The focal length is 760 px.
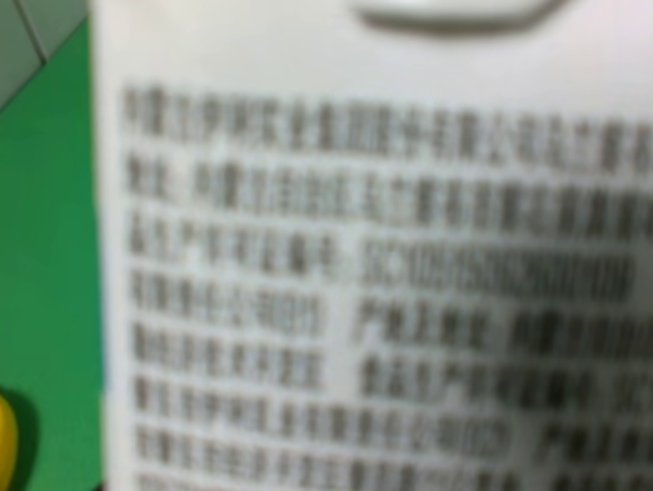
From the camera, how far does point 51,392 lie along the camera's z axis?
0.997ft

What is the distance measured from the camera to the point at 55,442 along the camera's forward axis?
293mm

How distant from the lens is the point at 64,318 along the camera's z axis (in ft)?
1.051

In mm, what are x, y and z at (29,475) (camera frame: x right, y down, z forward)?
(-111, 86, 289)

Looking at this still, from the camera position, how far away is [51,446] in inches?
11.53

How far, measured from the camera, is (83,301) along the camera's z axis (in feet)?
1.062

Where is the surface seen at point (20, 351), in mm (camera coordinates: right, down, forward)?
(-125, 43, 315)

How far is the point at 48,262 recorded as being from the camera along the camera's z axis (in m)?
0.335

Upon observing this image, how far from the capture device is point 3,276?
334mm

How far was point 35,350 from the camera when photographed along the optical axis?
0.314 metres

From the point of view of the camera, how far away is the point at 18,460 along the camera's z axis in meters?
0.292
